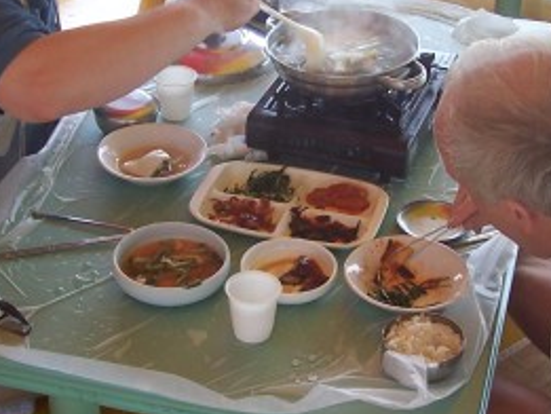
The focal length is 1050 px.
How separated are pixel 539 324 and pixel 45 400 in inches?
46.7

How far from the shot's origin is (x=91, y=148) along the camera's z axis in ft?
8.49

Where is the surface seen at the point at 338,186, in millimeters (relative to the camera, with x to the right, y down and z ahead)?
(148, -47, 2427)

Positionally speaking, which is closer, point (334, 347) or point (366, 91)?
point (334, 347)

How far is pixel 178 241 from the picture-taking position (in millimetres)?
2273

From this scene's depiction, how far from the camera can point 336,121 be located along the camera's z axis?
2434 millimetres

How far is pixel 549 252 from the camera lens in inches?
70.2

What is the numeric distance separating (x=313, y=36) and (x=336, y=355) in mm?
909

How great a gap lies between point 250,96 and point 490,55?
3.89ft

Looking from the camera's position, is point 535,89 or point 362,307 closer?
point 535,89

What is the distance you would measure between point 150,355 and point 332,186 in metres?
0.65

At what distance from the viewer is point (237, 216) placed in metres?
2.34

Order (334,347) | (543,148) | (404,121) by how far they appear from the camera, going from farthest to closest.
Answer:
1. (404,121)
2. (334,347)
3. (543,148)

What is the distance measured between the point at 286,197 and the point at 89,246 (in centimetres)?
45

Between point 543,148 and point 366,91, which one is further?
point 366,91

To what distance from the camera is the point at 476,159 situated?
5.47 ft

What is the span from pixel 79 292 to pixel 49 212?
0.29 m

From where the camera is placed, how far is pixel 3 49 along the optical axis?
221 centimetres

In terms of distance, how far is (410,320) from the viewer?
6.67ft

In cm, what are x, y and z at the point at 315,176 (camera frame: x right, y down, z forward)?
(10, -7, 246)

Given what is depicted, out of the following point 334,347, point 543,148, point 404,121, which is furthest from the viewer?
point 404,121

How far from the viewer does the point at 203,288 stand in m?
2.10

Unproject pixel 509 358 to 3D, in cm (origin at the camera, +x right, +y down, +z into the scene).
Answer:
(58, 38, 258)
